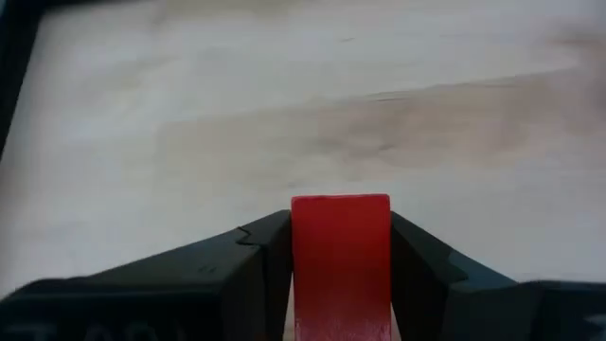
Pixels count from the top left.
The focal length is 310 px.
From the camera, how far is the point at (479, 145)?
Relative to the camera, the point at (479, 145) sits at a depth of 141 millimeters.
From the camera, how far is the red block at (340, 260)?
Relative to the camera, the red block at (340, 260) sits at a depth of 91 millimeters.
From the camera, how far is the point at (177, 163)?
Relative to the camera, the point at (177, 163) sits at a depth of 155 millimeters.
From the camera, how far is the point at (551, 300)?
Relative to the camera, the point at (551, 300) sits at a depth of 38 millimeters.
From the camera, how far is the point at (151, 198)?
Relative to the camera, the point at (151, 198) sits at a depth of 149 millimeters.
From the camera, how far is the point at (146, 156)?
Relative to the camera, the point at (146, 156) sits at a depth of 158 millimeters.
